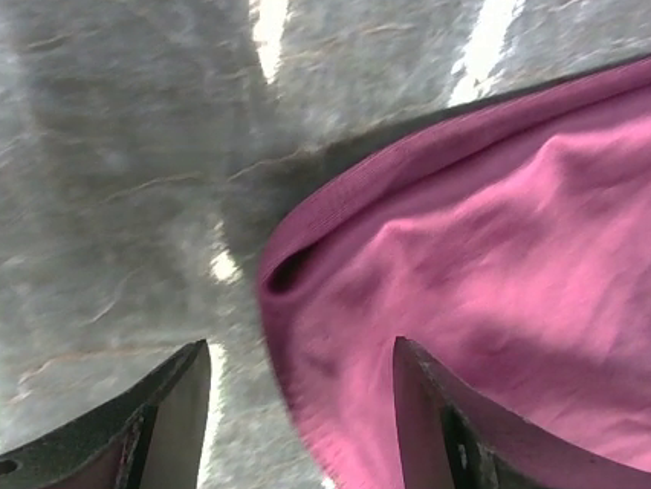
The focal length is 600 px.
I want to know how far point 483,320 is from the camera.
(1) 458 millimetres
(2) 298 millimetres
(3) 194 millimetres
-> 3
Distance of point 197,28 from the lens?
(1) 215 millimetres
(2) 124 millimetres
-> 2
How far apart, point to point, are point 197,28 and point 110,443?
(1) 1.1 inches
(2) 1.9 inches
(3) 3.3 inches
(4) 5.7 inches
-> 3
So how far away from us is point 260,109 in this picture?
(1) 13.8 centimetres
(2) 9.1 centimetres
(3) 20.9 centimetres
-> 1
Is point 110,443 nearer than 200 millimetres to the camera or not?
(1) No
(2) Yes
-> 2
